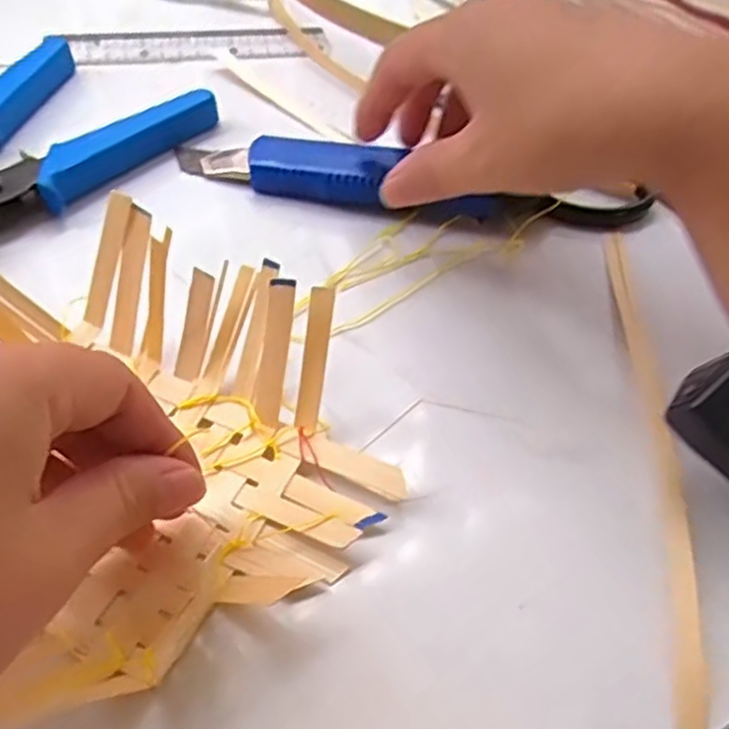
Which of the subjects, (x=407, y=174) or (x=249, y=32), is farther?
(x=249, y=32)

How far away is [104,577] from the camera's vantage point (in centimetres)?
22.3

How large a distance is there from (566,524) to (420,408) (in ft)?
0.229

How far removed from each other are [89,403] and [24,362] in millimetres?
19

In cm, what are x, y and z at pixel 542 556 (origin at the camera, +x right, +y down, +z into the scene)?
(5.9, 6.4, 23.4)

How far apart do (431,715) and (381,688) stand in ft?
0.054

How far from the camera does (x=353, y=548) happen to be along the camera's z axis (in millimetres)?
234

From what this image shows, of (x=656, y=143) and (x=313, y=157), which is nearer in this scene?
(x=656, y=143)

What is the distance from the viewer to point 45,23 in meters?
0.450

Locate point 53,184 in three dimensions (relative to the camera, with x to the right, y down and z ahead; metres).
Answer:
(-0.133, -0.075, 0.333)

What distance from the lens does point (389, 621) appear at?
0.709ft

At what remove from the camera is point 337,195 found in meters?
0.345

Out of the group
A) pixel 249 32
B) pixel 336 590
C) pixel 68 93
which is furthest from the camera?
pixel 249 32

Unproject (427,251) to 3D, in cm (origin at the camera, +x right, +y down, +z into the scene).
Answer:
(2.9, -4.8, 33.1)

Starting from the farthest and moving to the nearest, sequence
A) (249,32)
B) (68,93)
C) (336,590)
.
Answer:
(249,32)
(68,93)
(336,590)

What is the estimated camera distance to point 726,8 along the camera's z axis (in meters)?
0.496

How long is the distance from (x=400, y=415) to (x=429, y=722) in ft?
0.370

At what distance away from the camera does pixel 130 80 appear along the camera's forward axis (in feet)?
1.367

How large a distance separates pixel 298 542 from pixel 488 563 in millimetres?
63

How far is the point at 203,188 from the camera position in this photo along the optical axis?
0.362 m

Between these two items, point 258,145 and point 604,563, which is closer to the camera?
point 604,563

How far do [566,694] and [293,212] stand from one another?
0.243 m

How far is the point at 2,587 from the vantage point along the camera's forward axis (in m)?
0.146
